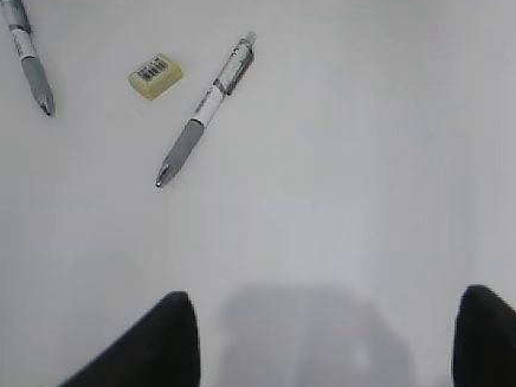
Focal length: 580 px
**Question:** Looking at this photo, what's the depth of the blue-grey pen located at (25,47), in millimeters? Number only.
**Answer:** 428

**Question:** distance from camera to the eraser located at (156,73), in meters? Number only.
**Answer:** 0.415

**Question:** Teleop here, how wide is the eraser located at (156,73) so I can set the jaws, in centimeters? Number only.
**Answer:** 2.4

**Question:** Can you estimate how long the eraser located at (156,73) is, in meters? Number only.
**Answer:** 0.035

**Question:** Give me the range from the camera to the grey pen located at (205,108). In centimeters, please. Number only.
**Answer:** 40.4

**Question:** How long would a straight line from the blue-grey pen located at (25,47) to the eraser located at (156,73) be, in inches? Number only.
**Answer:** 4.0

